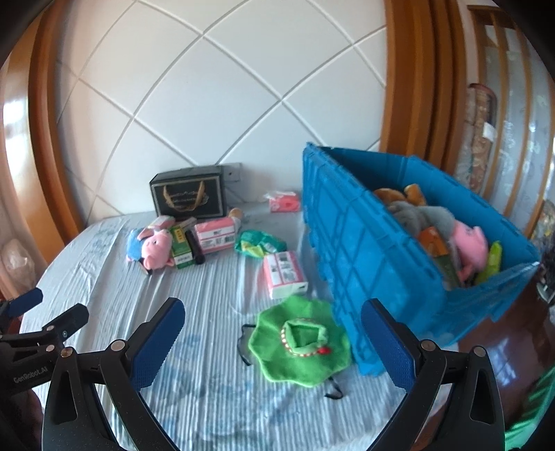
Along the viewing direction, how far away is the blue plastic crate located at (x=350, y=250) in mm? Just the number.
287

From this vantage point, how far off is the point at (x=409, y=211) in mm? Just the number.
289

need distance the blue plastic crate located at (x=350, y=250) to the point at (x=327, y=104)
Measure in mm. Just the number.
685

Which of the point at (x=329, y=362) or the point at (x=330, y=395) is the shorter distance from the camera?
point at (x=330, y=395)

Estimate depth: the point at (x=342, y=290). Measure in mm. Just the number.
323

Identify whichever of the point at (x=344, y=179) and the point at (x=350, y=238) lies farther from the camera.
point at (x=344, y=179)

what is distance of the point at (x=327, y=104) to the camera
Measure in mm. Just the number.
706

